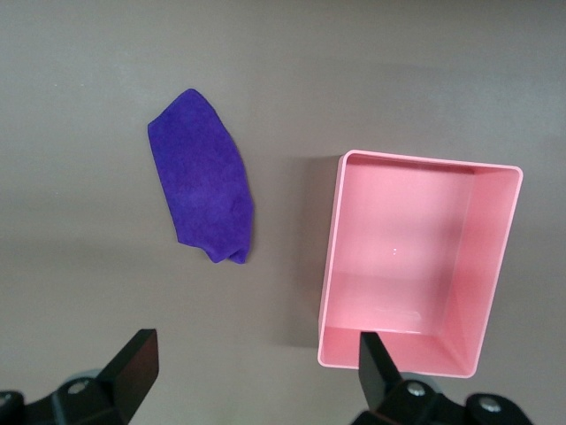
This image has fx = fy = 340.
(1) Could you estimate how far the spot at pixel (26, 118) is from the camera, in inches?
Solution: 21.1 inches
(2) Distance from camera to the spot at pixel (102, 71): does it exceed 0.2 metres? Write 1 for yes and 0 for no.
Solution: 1
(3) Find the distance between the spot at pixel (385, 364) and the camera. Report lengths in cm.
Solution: 11.9 centimetres
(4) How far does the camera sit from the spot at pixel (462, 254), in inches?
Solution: 22.3 inches
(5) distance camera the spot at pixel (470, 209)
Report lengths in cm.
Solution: 55.4 centimetres
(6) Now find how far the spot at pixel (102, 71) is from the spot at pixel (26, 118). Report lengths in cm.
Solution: 14.5 centimetres
